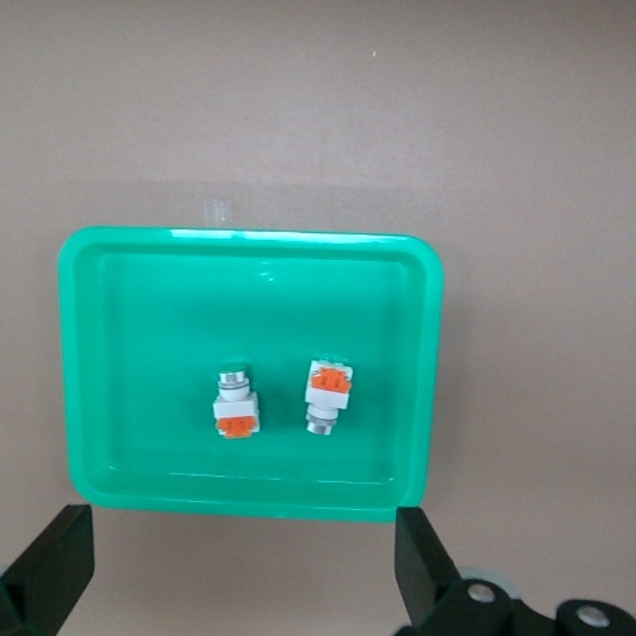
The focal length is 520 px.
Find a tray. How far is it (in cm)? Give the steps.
Pixel: (142, 343)
Endpoints: (62, 365), (435, 381)
Span in the image = √((435 - 62)² + (381 - 365)²) = 373 px
Actual span ≈ 33.4 cm
Distance = focal length × actual span / span in the image = 520 × 33.4 / 373 = 46.6 cm
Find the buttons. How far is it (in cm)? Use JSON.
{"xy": [237, 404], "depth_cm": 46.4}
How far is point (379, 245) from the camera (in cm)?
43.8
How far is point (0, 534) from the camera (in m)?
0.537
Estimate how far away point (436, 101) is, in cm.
43.3
